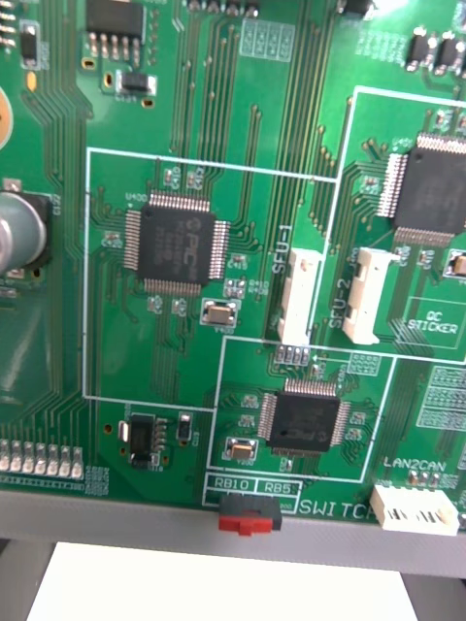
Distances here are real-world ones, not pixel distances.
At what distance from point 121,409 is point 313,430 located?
0.030 m

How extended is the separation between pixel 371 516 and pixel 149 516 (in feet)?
0.128

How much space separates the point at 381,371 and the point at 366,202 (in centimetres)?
2.5

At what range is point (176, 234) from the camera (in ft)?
0.169

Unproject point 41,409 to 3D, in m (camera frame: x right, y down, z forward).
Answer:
(-0.030, 0.016, 0.060)

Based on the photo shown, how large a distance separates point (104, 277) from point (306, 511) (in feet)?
0.172

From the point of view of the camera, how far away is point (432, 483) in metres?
0.065

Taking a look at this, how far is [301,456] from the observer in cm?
6.3

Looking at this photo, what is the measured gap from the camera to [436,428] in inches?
2.42

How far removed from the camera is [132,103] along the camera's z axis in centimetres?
4.8

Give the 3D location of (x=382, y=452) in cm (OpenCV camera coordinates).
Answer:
(2.6, 2.3, 6.3)

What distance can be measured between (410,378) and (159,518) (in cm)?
4.9

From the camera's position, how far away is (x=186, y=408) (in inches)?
2.37

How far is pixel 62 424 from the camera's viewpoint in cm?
6.1

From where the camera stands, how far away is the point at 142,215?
5.1 cm

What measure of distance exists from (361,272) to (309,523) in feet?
0.150

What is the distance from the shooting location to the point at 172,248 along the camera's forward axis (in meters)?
0.052

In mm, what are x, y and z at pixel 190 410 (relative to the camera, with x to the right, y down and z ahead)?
(-6, 16, 60)
